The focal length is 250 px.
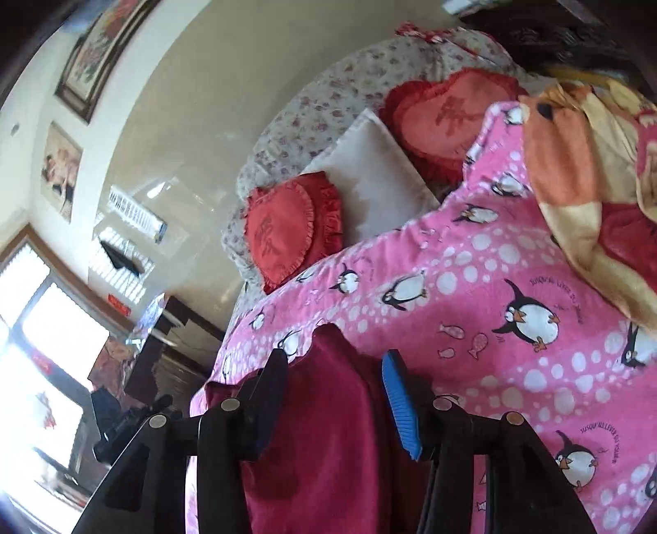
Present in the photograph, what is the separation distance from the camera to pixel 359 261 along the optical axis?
1.115ft

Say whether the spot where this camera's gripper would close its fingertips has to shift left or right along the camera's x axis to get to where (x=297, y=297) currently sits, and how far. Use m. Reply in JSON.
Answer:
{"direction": "left", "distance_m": 0.055}

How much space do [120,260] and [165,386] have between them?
50.95 inches

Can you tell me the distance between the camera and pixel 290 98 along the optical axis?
825 mm

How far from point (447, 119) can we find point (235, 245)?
85.6 cm

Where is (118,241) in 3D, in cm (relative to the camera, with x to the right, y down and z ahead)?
(-152.6, -36.1, 132.1)

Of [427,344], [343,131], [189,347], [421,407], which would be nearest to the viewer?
[421,407]

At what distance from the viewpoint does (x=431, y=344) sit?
19.8cm

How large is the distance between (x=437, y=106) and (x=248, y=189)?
69.2 cm

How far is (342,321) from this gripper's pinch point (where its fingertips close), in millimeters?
156

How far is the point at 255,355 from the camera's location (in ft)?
1.290

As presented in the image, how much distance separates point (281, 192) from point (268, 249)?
0.176 metres

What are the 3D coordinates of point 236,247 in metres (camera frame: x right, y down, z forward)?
(-0.374, -0.177, 0.955)

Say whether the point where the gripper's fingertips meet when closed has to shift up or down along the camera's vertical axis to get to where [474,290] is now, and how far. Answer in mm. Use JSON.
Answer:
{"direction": "up", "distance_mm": 38}

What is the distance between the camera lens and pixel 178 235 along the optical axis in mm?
1311

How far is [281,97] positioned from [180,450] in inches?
45.97

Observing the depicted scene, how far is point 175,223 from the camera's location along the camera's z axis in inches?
49.38

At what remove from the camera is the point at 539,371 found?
0.427ft

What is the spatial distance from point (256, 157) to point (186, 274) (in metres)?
1.088

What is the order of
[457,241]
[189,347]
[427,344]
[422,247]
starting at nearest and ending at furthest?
[427,344] → [457,241] → [422,247] → [189,347]

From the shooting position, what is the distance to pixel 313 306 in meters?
0.365

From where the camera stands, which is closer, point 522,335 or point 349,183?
point 522,335

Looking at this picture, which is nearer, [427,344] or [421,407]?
[421,407]

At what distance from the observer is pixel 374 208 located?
1.951 feet

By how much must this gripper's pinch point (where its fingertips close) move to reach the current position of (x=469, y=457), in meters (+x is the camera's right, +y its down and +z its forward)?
(0.038, 0.010, -0.078)

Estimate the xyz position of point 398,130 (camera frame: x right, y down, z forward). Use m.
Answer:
(0.189, -0.451, 0.589)

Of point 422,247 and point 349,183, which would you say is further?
point 349,183
